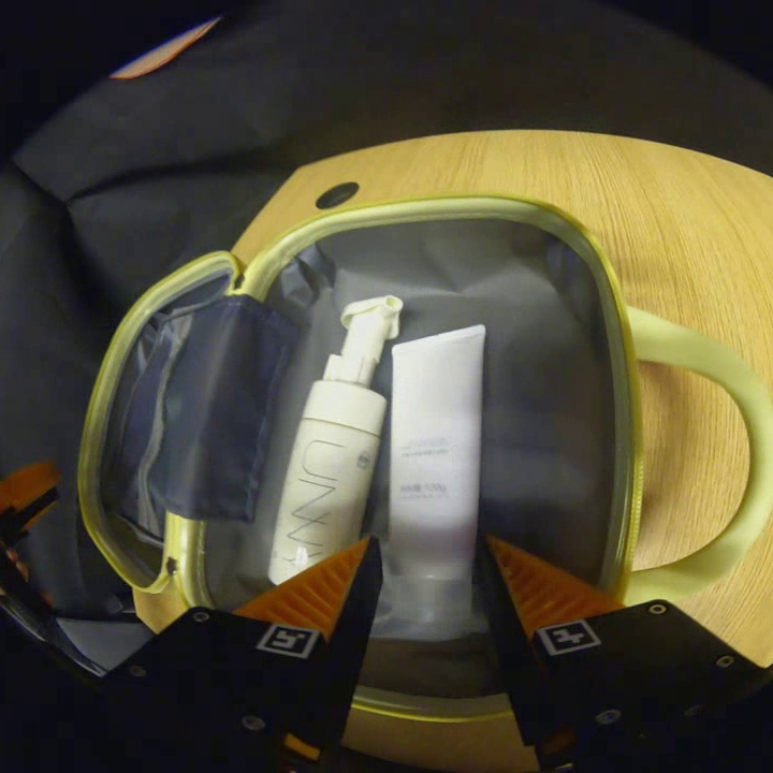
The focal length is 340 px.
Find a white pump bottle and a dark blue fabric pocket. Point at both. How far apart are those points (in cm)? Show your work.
White pump bottle: at (330, 462), depth ≈ 15.8 cm
Dark blue fabric pocket: at (203, 413), depth ≈ 15.9 cm
Gap in the image plane ≈ 7.9 cm
Depth gap = 15.9 − 15.8 = 0.1 cm
Distance = √(gap in the image plane² + depth gap²) = √(7.9² + 0.1²) = 7.9 cm
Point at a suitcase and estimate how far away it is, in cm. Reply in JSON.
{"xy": [418, 220], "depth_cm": 17.4}
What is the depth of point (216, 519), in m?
0.156
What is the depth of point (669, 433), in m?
0.151
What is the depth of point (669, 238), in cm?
18.7
